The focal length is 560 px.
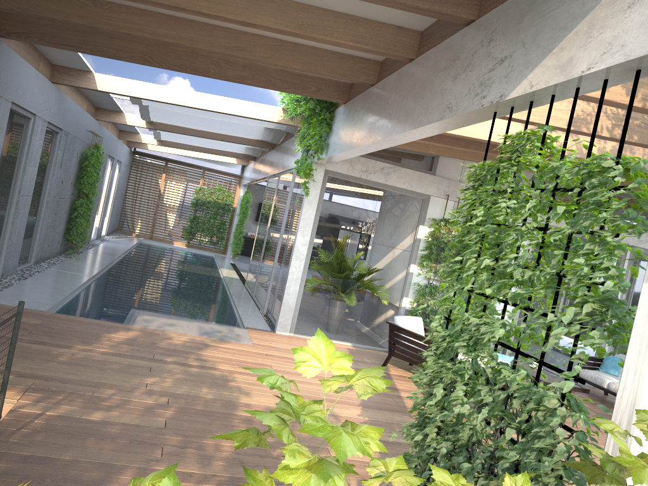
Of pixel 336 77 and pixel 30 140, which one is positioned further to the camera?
pixel 30 140

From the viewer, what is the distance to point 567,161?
2723 mm

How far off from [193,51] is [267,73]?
939mm

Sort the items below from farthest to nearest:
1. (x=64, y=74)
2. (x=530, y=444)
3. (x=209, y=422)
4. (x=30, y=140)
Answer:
(x=64, y=74) → (x=30, y=140) → (x=209, y=422) → (x=530, y=444)

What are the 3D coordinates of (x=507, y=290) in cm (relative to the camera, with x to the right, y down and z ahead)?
(98, 25, 299)

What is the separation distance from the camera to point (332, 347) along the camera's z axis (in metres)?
1.32

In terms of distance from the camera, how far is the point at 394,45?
16.6 feet

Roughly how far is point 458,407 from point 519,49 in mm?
2108

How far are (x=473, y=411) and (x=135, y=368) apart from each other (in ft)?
11.8

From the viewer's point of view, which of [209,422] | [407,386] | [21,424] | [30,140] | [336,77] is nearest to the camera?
[21,424]

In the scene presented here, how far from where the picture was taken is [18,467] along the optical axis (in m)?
3.25

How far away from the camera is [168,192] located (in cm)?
2177

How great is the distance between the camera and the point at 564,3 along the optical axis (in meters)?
2.95

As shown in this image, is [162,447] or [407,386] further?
[407,386]

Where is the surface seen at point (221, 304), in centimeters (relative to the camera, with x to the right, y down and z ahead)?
(-195, 118, 1073)

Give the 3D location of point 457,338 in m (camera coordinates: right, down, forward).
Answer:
(0.77, 0.55, 3.26)

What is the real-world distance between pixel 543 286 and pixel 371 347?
656 cm

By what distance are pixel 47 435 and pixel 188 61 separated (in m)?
4.69

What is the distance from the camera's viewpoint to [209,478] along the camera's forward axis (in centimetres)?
361

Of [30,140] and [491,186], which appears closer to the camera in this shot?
[491,186]

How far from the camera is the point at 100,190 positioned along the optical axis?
15.3 meters

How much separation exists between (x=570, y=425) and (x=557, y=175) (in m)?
5.26

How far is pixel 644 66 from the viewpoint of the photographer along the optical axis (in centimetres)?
242
